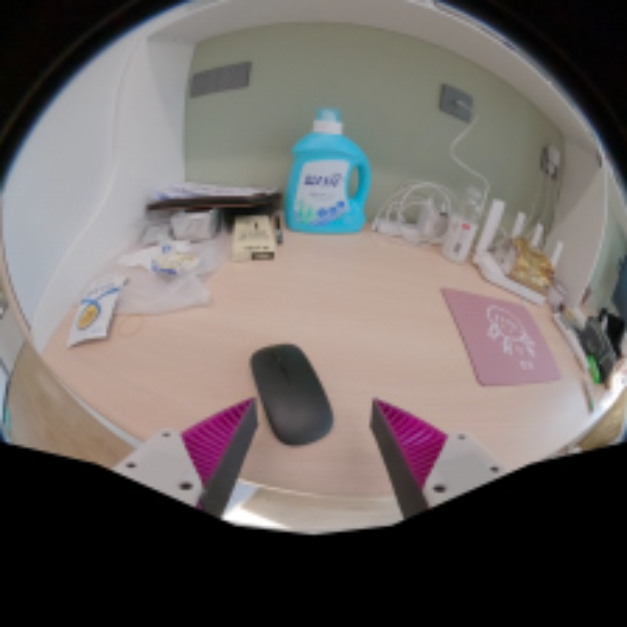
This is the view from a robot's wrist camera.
<question>What width must the gripper clear to close on the black computer mouse? Tell me briefly.</question>
<answer>Probably around 4.9cm.</answer>
<question>Now find how far the blue detergent bottle at (317, 200) is from the black computer mouse at (295, 401). Tell me briefly.</question>
<answer>Straight line: 39.9cm.</answer>
<question>Which object, the blue detergent bottle or the black computer mouse, has more distance to the camera? Answer in a sentence.</question>
<answer>That's the blue detergent bottle.</answer>
